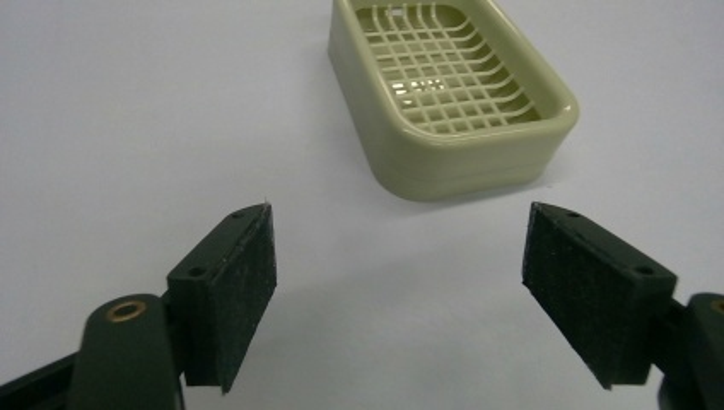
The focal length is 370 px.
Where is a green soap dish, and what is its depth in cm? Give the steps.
Pixel: (463, 106)
Opposite edges: (347, 99), (574, 99)
Apparent size = 574 - 347 = 227 px
True size ~ 9.8 cm
Depth = focal length * true size / apparent size = 370 * 9.8 / 227 = 16.0 cm
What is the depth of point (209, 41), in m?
0.204
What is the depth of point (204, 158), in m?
0.159
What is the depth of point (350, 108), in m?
0.179
